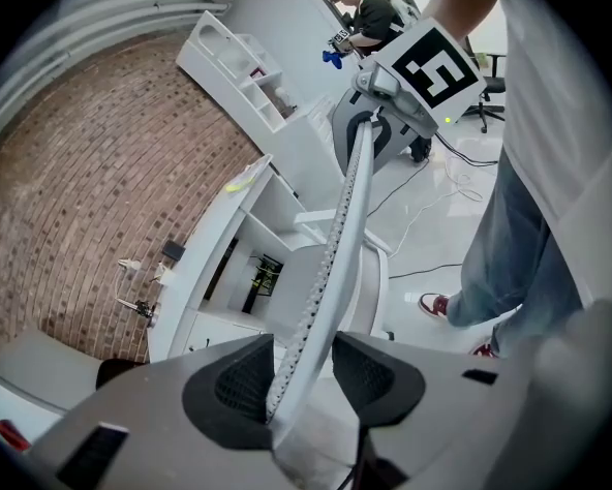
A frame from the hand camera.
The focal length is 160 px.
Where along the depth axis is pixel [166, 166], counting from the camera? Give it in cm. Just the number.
79
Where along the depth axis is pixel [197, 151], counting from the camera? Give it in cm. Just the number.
96
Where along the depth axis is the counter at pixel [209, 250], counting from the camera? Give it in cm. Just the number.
57
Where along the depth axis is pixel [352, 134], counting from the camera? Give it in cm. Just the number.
16
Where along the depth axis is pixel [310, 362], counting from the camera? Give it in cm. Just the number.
8
